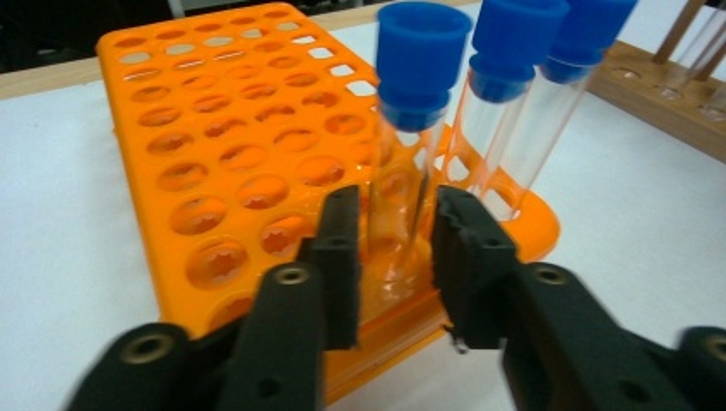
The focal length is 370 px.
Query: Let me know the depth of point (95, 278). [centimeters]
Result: Approximately 16 centimeters.
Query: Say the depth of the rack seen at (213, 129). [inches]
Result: 6 inches or so.
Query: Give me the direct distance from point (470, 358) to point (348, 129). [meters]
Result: I get 0.10 meters.
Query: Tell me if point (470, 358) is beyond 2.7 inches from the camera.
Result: Yes
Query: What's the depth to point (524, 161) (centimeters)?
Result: I'd say 9 centimeters.
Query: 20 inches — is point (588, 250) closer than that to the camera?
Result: Yes
